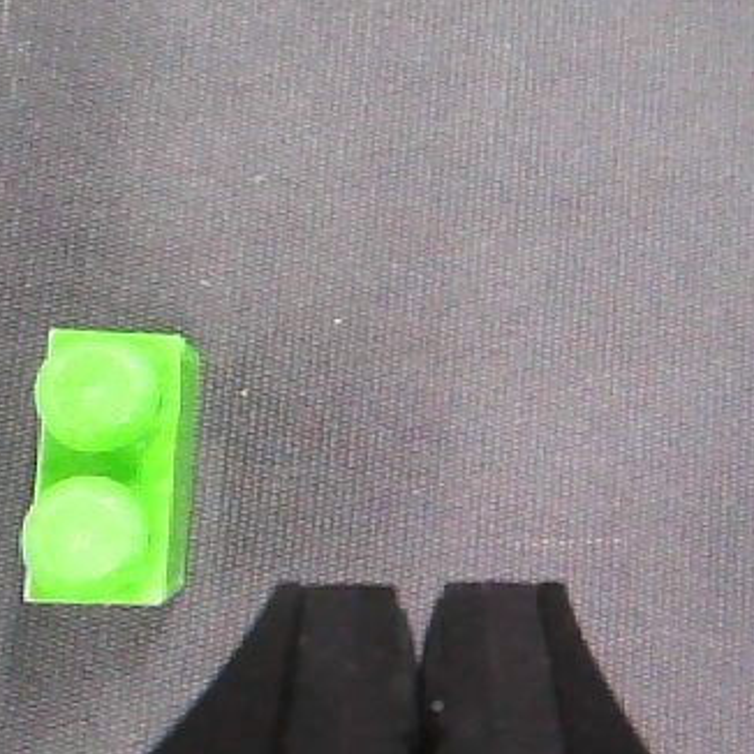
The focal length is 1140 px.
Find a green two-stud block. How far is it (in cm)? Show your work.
Position in the image: (109, 466)
Opposite edges: (100, 605), (120, 331)
Size in pixels = √((120 − 100)² + (605 − 331)²) = 275 px
True size ≈ 5.9 cm
Distance from the camera = focal length × true size / size in pixels = 1140 × 5.9 / 275 = 24.5 cm
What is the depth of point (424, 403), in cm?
29.5
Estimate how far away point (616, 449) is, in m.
0.296
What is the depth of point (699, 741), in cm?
28.7
